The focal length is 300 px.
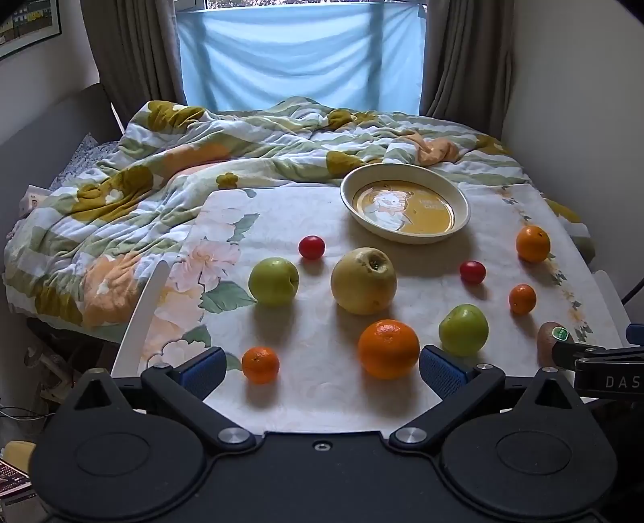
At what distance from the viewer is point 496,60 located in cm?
96.2

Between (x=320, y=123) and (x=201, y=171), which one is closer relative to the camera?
(x=201, y=171)

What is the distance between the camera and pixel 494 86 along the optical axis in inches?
41.92

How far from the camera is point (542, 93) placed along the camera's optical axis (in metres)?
0.79

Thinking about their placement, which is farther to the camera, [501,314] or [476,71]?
[476,71]

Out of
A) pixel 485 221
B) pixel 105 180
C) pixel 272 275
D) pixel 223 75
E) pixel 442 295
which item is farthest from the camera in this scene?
pixel 223 75

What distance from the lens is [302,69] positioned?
1.25 meters

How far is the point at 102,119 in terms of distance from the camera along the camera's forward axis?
1051 millimetres

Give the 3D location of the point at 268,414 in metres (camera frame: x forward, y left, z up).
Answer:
(0.247, 0.049, -0.119)

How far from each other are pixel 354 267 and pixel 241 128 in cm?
83.7

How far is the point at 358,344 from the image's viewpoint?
0.29 m

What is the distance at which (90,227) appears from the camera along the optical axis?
0.68m

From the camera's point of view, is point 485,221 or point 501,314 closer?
point 501,314

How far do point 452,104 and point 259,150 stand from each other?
101.3cm

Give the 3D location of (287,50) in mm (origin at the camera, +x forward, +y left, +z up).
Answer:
(1166, 179, 1155)

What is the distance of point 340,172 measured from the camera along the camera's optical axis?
80.9 cm

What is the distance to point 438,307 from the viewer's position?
1.051 feet

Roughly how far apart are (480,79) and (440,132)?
0.47 metres

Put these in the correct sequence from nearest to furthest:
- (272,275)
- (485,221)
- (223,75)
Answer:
1. (272,275)
2. (485,221)
3. (223,75)

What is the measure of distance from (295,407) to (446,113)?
153.5 centimetres

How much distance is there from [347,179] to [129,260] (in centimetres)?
57.4

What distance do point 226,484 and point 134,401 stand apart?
0.193ft

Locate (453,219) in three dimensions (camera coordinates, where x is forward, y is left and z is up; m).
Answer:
(0.406, -0.192, 0.091)
